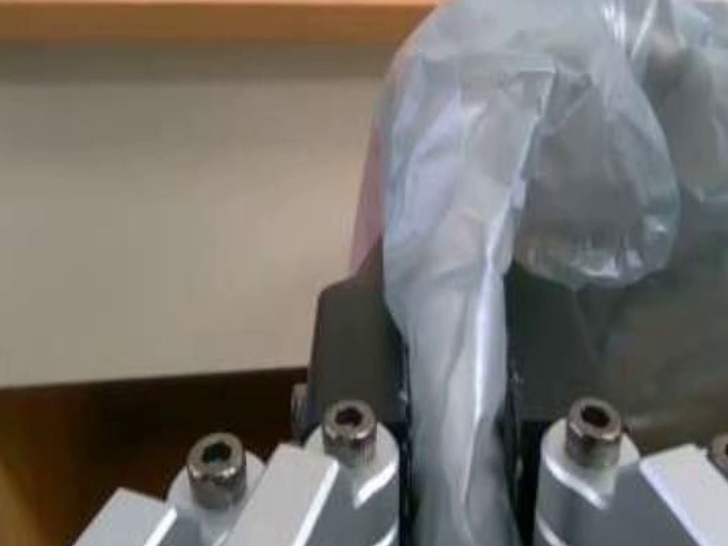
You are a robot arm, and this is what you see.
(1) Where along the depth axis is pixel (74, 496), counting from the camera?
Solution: 21.7 in
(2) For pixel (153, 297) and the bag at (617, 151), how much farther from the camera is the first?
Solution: 9.1 in
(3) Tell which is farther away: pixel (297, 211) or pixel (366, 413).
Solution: pixel (297, 211)
